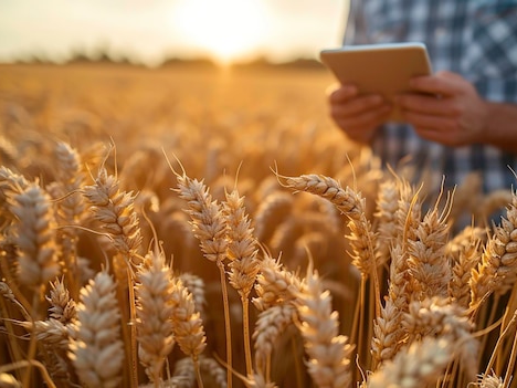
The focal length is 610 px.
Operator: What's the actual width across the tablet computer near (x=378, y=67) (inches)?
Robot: Approx. 5.4 inches.
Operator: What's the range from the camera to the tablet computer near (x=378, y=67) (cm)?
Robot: Approx. 112.2 centimeters.
